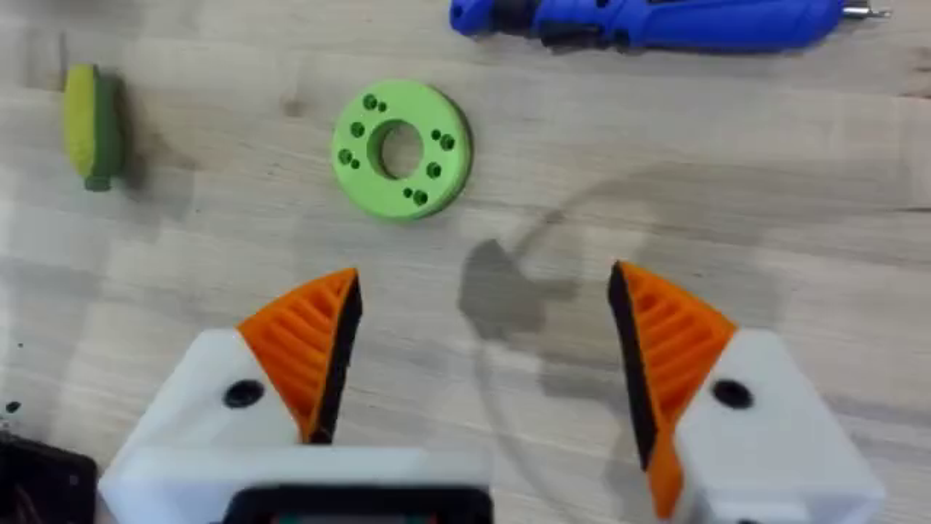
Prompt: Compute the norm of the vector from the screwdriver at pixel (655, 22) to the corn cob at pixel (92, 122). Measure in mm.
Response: roughly 379 millimeters

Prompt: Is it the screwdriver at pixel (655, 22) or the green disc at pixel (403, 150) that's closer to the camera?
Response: the screwdriver

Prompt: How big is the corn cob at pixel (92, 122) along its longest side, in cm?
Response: roughly 9 centimeters

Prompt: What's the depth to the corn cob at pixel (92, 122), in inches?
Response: roughly 15 inches

